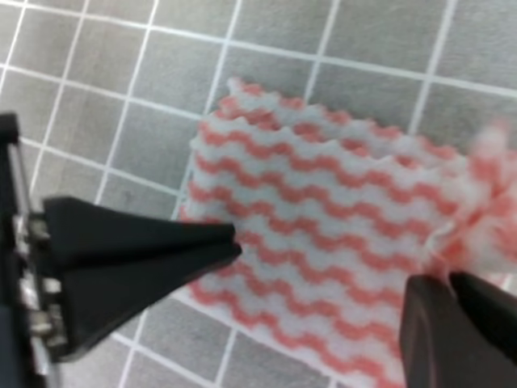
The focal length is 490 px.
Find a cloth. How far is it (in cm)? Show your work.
Pixel: (343, 206)
Endpoints: (324, 371), (368, 120)
Span in the image = √((368 − 324)² + (371 − 120)²) = 255 px
True span ≈ 10.4 cm
Distance = focal length × true span ÷ span in the image = 490 × 10.4 ÷ 255 = 20.0 cm
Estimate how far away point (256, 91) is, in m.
0.226
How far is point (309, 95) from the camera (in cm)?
21.7
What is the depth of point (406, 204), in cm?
19.4
